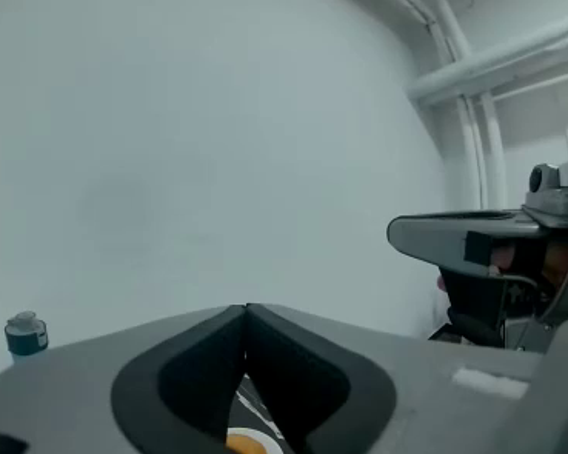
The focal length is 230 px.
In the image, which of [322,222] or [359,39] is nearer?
[322,222]

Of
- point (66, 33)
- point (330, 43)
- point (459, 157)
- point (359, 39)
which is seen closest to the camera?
point (66, 33)

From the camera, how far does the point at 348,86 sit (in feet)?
3.963

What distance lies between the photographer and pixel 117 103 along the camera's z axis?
0.576 m

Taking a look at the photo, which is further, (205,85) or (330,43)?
(330,43)

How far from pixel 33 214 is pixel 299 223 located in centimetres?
96.3

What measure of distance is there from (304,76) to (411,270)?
4.633 feet

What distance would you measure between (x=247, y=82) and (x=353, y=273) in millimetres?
1046

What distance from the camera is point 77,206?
53.3cm

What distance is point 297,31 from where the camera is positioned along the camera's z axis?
100.4 cm

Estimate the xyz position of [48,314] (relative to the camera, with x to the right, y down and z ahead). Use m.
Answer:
(-0.670, 0.299, 0.476)

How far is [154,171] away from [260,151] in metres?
0.421

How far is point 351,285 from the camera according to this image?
120.0 cm

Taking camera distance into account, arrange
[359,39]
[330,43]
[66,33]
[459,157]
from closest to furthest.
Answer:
[66,33] < [330,43] < [359,39] < [459,157]

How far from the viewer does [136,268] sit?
25.37 inches

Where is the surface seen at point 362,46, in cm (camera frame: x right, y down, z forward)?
(60.4, -123.5, 132.3)

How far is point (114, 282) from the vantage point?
60.5 centimetres

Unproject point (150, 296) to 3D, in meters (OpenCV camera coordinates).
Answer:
(-0.418, 0.237, 0.670)

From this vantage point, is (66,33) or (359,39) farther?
(359,39)

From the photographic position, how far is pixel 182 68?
2.265 feet

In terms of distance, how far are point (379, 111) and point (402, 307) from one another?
1.288 meters

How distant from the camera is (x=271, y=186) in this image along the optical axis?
922mm

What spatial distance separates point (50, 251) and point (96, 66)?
2.098ft
